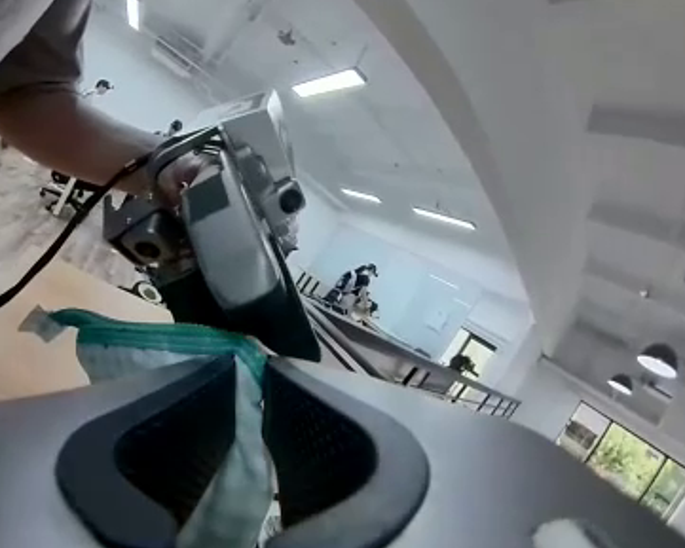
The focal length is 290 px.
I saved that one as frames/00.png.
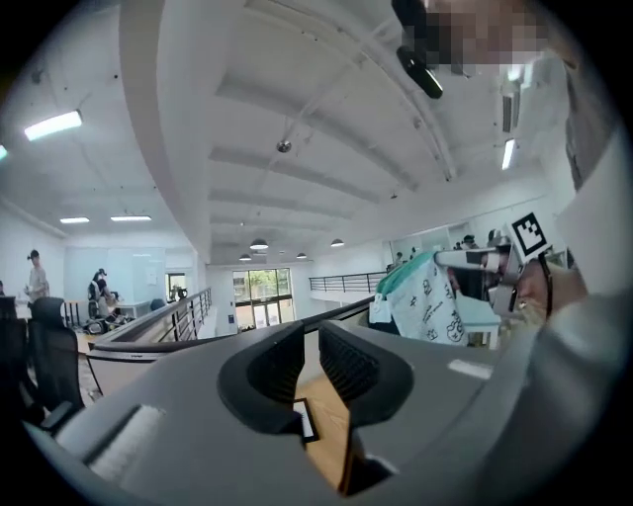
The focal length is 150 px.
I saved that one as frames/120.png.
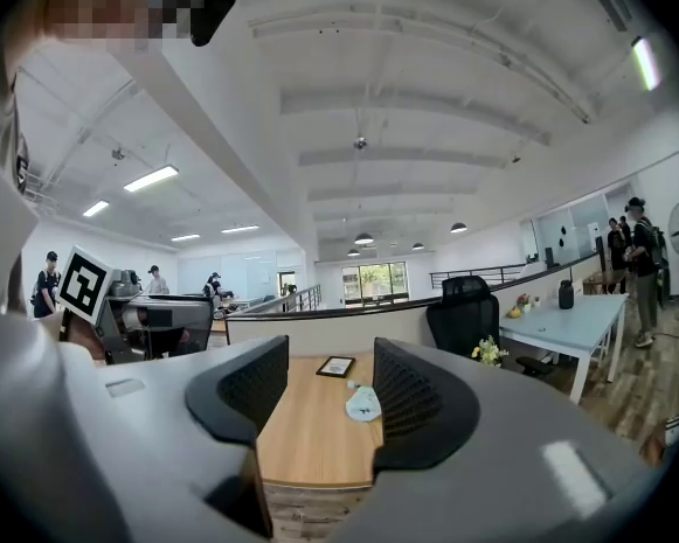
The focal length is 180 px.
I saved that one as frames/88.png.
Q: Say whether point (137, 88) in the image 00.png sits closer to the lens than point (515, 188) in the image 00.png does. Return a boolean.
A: False
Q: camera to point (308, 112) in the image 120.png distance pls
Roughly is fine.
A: About 1.9 meters from the camera.
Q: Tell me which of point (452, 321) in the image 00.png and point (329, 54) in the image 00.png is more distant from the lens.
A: Probably point (452, 321) in the image 00.png.
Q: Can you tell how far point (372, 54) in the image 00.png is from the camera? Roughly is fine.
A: Maybe 3.0 meters.
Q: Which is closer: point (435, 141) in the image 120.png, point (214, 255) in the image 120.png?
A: The closer one is point (435, 141) in the image 120.png.
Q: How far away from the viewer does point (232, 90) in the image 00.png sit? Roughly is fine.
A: It's about 5.1 meters away.
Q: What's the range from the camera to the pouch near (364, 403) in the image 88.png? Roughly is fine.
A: 0.6 meters or so.
